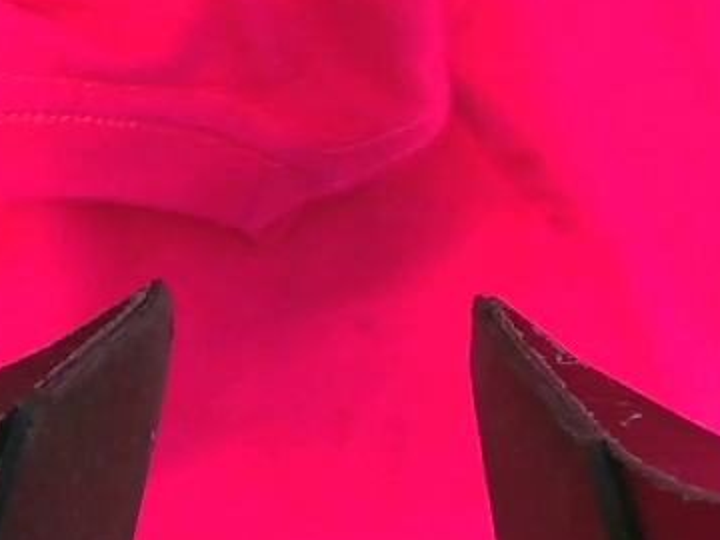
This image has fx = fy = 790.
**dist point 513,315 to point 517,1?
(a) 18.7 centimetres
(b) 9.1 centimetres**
(b)

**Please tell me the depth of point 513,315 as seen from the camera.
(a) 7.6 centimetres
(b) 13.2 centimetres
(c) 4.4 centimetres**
(b)

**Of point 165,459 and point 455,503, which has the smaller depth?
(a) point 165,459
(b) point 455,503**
(a)

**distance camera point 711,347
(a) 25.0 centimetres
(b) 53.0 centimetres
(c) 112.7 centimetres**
(a)

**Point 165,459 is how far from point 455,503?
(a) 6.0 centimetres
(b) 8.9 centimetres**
(b)

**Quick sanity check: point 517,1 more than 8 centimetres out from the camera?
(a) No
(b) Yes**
(b)

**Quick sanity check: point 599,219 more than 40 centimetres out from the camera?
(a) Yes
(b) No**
(b)

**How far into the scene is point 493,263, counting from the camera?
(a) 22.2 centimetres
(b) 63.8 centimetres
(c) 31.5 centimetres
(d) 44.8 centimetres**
(a)

